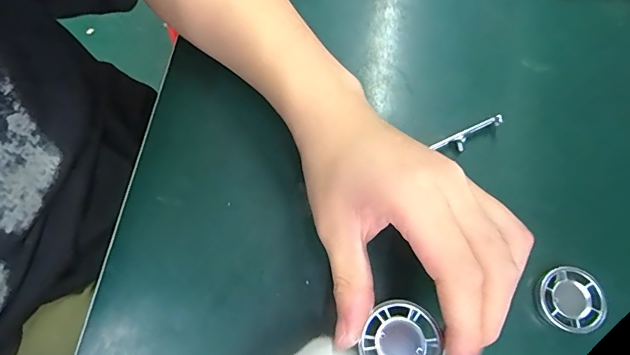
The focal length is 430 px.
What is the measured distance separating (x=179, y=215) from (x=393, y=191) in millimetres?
168

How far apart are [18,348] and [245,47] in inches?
12.40

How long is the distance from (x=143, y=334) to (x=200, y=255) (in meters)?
0.060

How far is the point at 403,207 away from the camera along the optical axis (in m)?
0.185

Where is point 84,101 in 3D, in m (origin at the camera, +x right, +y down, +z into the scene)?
(-0.204, -0.067, 0.376)

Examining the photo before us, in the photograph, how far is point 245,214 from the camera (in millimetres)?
296

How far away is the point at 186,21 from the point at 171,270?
0.561 feet

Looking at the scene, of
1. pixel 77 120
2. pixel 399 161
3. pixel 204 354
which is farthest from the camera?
pixel 77 120

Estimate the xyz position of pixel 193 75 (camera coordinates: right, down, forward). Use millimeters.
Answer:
(-93, -78, 327)

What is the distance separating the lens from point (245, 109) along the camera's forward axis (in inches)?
12.58

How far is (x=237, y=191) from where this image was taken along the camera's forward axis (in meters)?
0.303

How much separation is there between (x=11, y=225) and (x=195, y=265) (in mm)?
152

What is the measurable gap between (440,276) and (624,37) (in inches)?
12.13

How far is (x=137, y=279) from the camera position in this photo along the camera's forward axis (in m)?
0.281

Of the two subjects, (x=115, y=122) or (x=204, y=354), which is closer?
(x=204, y=354)

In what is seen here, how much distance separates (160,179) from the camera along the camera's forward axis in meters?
0.305

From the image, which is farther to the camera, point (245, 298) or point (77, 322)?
point (77, 322)

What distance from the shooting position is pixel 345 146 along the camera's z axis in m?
0.217

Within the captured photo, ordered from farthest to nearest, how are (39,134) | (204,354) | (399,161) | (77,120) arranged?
(77,120), (39,134), (204,354), (399,161)

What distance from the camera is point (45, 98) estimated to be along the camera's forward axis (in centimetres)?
33.5

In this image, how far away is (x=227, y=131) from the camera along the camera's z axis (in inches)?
12.45

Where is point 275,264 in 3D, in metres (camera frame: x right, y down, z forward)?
(-0.026, 0.058, 0.283)

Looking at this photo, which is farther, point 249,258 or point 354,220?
point 249,258
